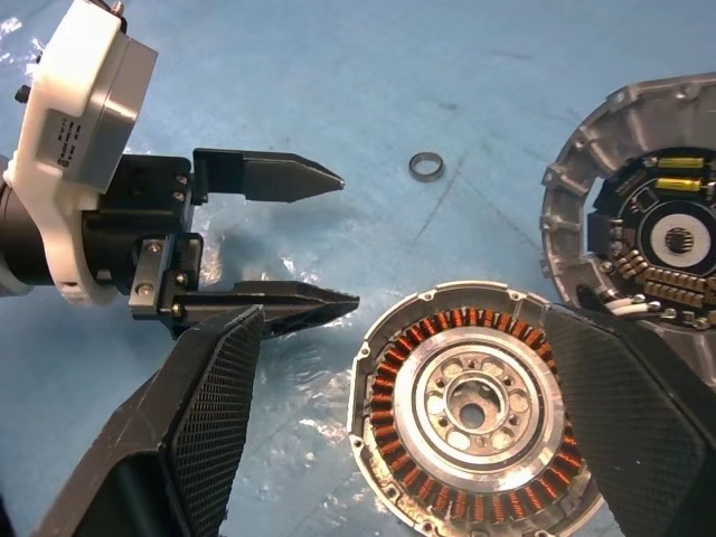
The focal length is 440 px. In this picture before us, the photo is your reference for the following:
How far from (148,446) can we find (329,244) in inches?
7.71

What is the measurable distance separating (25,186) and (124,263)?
0.141 ft

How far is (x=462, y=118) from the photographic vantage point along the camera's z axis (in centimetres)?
28.8

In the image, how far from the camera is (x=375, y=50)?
1.123ft

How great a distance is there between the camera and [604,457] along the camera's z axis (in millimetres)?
81

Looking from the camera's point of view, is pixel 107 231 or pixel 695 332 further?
pixel 107 231

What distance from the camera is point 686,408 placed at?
0.062 metres

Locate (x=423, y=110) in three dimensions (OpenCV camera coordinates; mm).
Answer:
(47, -107, 298)

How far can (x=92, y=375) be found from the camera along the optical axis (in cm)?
23.1

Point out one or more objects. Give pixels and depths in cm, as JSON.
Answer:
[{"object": "copper-wound silver motor housing", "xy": [477, 408], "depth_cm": 16.5}]

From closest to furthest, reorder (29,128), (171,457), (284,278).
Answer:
(171,457), (29,128), (284,278)

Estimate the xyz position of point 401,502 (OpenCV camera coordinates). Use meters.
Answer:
(0.016, 0.078, 0.147)

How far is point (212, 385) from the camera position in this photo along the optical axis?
7.3 centimetres

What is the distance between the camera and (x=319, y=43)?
0.361 meters

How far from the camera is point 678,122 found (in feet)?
0.401

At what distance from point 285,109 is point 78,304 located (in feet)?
0.674

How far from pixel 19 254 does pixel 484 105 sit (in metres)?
0.267

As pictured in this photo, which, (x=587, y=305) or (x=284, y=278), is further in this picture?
(x=284, y=278)
